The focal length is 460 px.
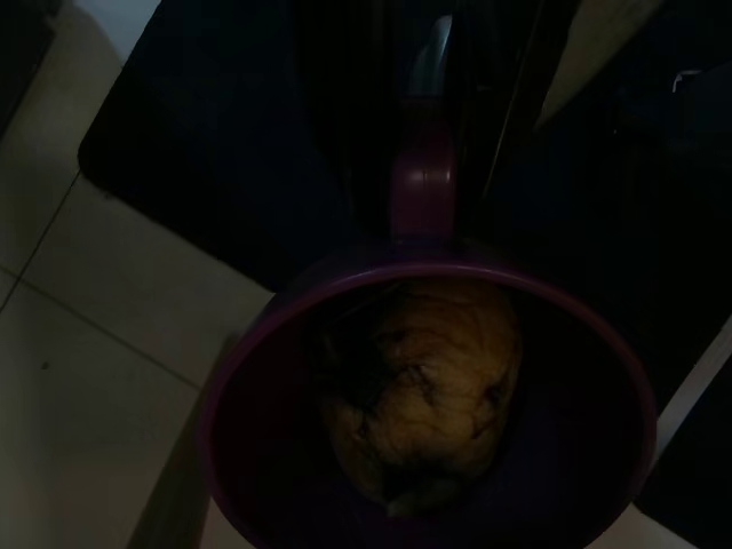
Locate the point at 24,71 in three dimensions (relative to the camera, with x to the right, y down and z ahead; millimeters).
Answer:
(-409, -252, 539)

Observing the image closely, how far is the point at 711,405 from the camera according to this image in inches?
25.23

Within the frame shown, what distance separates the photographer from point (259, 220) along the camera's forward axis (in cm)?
58.0

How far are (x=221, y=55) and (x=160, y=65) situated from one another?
0.077 metres

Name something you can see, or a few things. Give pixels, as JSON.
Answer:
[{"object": "dark purple bowl", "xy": [435, 399]}]

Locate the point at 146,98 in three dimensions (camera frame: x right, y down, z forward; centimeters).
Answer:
(-27.6, -23.0, 56.6)

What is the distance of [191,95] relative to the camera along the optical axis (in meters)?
0.568

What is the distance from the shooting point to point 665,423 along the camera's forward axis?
0.649m

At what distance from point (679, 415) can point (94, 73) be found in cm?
91.6

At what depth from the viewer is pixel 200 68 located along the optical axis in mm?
566

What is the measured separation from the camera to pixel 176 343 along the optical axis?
0.591m

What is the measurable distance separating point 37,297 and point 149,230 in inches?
6.87

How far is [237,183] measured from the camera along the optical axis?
0.576 meters

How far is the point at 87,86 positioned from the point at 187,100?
0.124 m

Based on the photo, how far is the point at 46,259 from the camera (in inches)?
22.82
